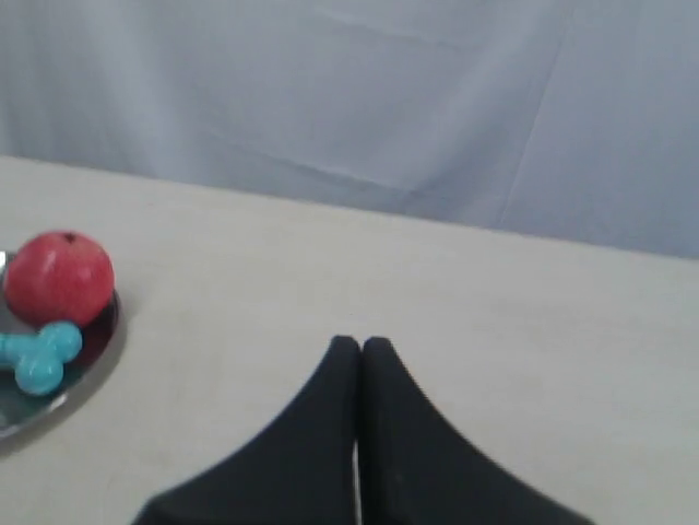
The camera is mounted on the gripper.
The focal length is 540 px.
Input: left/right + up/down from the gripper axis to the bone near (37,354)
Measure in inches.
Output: To center the bone near (37,354) on the tool axis, the gripper moves 8.9 in left and 5.6 in down.
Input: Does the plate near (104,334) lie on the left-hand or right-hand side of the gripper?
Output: The plate near (104,334)? left.
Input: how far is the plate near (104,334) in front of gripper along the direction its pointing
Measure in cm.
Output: Estimated 30.0 cm.
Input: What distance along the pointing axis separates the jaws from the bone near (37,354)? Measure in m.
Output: Looks like 0.244 m.
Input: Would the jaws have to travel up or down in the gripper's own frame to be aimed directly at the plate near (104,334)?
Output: In gripper coordinates, the vertical direction toward the plate near (104,334) is down.
